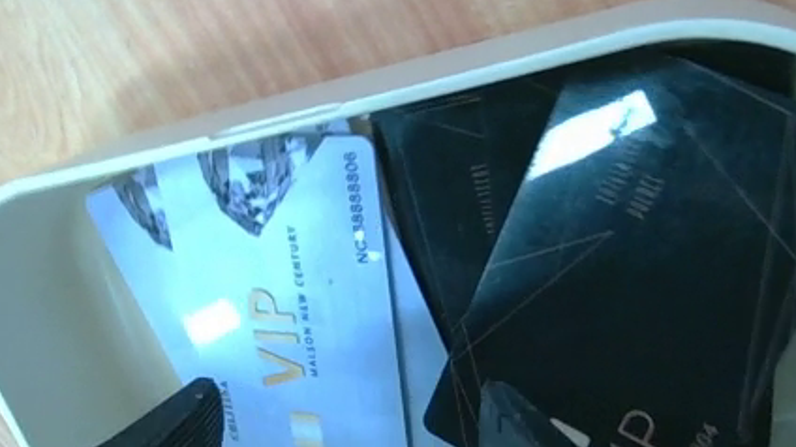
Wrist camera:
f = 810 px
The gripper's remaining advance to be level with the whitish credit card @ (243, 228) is 48 mm.
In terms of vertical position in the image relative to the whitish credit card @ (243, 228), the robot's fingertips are further down.
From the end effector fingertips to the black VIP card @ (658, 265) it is 60 mm.
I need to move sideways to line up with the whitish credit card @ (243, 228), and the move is 26 mm left.
